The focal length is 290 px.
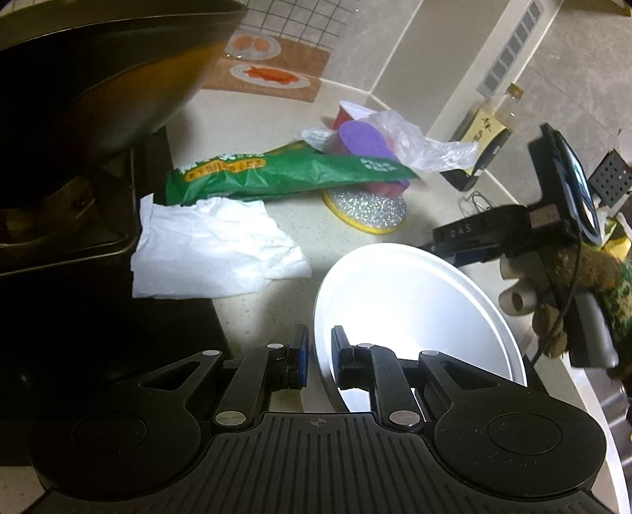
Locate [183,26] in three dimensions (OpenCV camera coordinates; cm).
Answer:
(-5.9, -10.4, 9.0)

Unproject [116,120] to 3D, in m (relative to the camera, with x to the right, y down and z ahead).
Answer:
(-0.098, -0.069, 0.109)

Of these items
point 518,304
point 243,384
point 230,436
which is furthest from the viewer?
point 518,304

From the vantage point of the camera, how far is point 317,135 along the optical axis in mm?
373

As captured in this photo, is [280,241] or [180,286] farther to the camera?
[280,241]

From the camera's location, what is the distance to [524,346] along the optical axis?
0.321 m

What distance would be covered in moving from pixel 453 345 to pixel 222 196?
21.7cm

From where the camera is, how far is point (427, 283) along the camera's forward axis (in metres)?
0.207

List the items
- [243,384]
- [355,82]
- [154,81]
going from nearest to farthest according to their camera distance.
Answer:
1. [243,384]
2. [154,81]
3. [355,82]

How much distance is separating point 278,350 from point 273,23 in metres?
0.528

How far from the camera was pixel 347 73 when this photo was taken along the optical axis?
1.784ft

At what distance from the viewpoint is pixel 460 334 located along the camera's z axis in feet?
0.653

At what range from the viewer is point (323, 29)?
431 mm

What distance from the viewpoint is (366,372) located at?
0.101 meters

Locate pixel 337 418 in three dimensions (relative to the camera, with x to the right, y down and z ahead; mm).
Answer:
(5, 36, 62)

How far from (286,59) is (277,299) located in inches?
18.52

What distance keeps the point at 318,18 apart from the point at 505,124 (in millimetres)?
415

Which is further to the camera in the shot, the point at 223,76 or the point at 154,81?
the point at 223,76

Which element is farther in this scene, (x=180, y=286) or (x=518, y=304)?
(x=518, y=304)

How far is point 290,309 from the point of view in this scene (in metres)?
0.221

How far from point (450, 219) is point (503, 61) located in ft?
1.253

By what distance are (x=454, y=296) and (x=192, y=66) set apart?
229 millimetres

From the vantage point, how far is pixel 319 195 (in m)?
0.331
